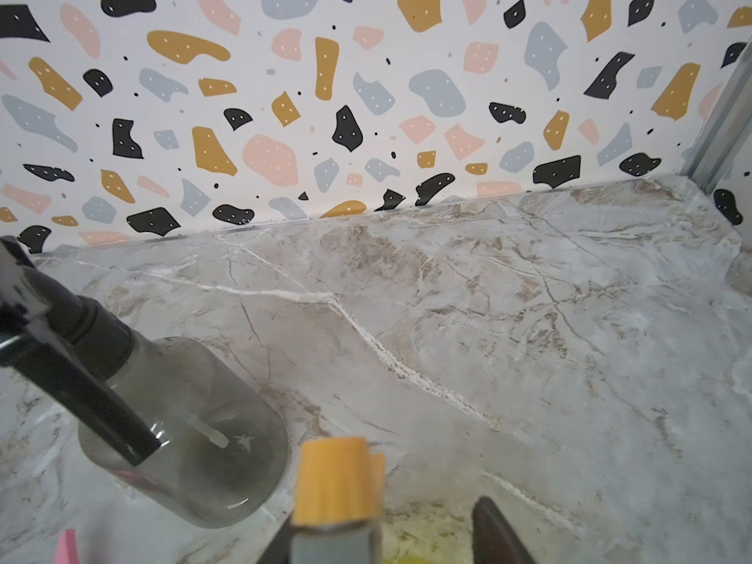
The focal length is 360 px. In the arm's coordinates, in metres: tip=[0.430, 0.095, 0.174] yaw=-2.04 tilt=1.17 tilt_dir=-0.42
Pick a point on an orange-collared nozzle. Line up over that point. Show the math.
Orange-collared nozzle: pixel (333, 494)
Going straight down, the gripper lands at: (397, 517)
Gap right in the image: about -0.008 m
Gap up in the image: about -0.005 m (measured in the arm's xy plane; from this camera angle, the point appears above the landing spot)
Image right, in the arm's axes = (cos(yaw), sin(yaw)) = (cos(-2.04), sin(-2.04)) = (-0.452, -0.892)
Image up, in the arm's axes = (-sin(yaw), cos(yaw)) = (0.892, -0.452)
Move = gap right * image right + gap up * image up = -0.008 * (-0.452, -0.892) + (-0.005) * (0.892, -0.452) = (-0.001, 0.009) m
Target = tip + move = (0.430, 0.095) + (-0.001, 0.009) = (0.429, 0.104) m
Length of the move = sqrt((-0.001)^2 + 0.009^2) = 0.009 m
Lined up to begin with (within 0.02 m)? 0.009 < 0.02, so yes
